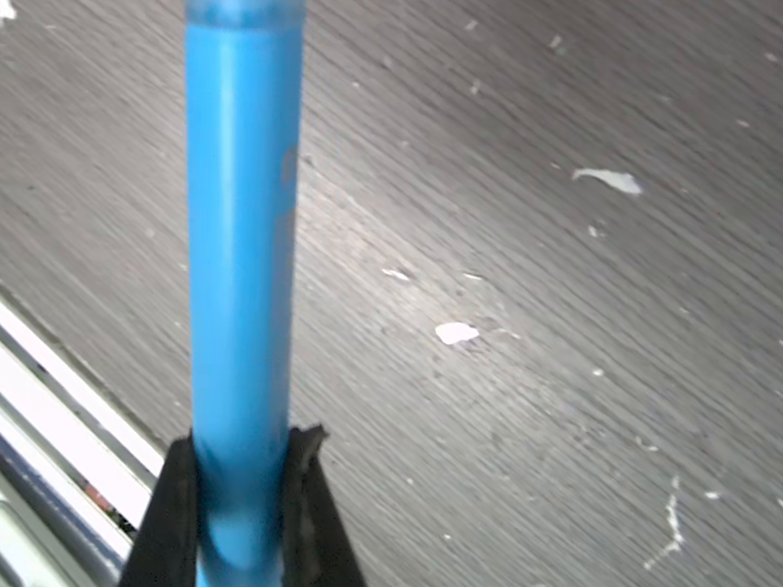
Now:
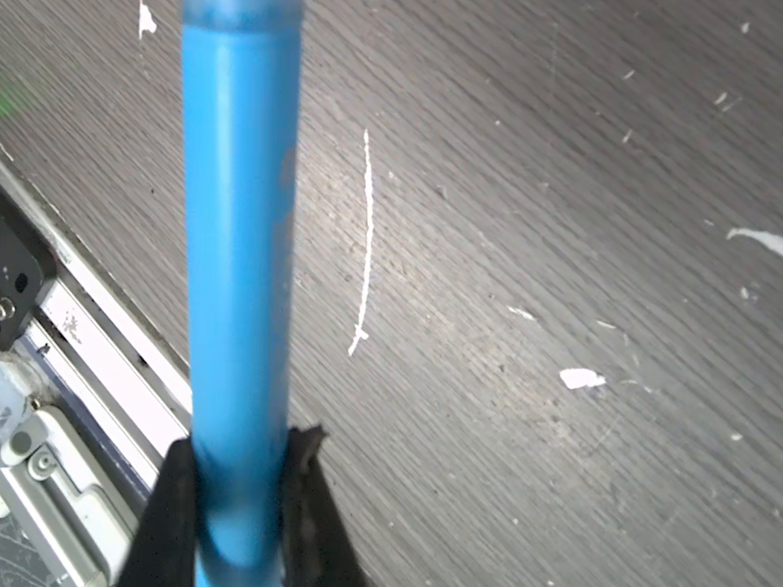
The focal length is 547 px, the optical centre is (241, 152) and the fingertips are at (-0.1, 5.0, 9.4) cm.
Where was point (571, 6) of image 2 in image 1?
out of view
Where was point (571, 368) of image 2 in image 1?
[446, 324]
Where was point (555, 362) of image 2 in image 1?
[431, 319]
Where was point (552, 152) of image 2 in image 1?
[408, 109]
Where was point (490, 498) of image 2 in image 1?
[385, 462]
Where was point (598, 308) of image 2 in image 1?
[465, 261]
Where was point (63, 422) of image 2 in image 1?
out of view
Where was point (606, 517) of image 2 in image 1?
[490, 465]
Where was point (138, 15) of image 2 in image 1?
out of view
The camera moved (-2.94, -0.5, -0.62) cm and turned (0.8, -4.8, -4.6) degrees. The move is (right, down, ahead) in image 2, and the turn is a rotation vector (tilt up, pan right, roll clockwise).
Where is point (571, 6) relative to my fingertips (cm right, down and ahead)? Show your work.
In image 1: out of view, so can't triangulate
Depth by eye ≈ 15.5 cm
Right of the camera ≈ 9.4 cm
Down from the camera ≈ -3.9 cm
From the fingertips = (right, down, depth) - fingertips = (9.4, -3.9, 15.5) - (-0.1, 5.0, 9.4) = (9.5, -8.9, 6.1) cm
Would closing now pinch that exact spot? no
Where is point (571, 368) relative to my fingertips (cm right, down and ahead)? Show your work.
In image 1: (446, 324)
Lens distortion: small
With the camera's turn undone = (446, 324) rotated by (-0.8, 4.8, 4.6) degrees = (486, 357)
Parallax in x = 486 - 571 = -85 px
Pixels from centre = 486 - 241 = 245 px
Depth = (focal length * move right - pixels from centre * move ahead) / parallax = (547 * (-2.94) - 245 * (-0.62)) / (-85) = (-1608.18 - (-151.9)) / (-85) = -1456.28 / (-85) = 17.1 cm
Right of the camera ≈ 10.3 cm
Down from the camera ≈ 6.4 cm
From the fingertips = (right, down, depth) - fingertips = (10.3, 6.4, 17.1) - (-0.1, 5.0, 9.4) = (10.4, 1.4, 7.7) cm
Would closing now pinch that exact spot? no
